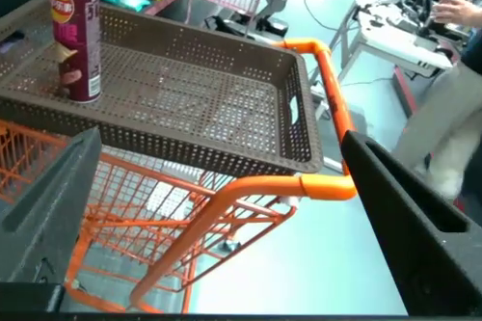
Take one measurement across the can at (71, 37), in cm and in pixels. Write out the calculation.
True span ≈ 6.4 cm
Endpoints: (54, 38), (100, 37)
Span in pixels = √((100 − 54)² + (38 − 37)²) = 46 px
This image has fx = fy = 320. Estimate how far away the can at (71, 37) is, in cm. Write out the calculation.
Distance from the camera = focal length × true span ÷ span in pixels = 320 × 6.4 ÷ 46 = 44.5 cm
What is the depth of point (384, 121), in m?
2.380
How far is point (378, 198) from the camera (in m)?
0.098
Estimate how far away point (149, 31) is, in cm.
64.3
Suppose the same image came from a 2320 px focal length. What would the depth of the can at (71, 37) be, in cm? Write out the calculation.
Distance from the camera = focal length × true span ÷ span in pixels = 2320 × 6.4 ÷ 46 = 322.8 cm
